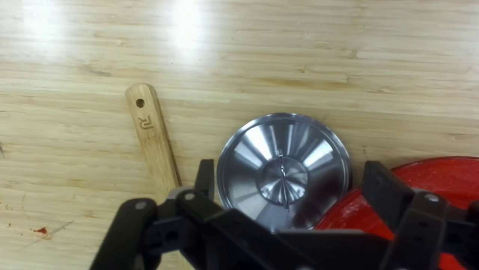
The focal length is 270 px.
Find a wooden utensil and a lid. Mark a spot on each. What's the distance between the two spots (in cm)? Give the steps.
Wooden utensil: at (142, 98), depth ≈ 23.8 cm
Lid: at (283, 173), depth ≈ 23.9 cm
Offset across the image ≈ 13.9 cm
Depth offset = 23.9 - 23.8 = 0.1 cm
Straight-line distance = √(offset across the image² + depth offset²) = √(13.9² + 0.1²) = 13.9 cm
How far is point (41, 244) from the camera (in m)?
0.289
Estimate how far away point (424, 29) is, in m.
0.217
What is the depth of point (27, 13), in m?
0.243
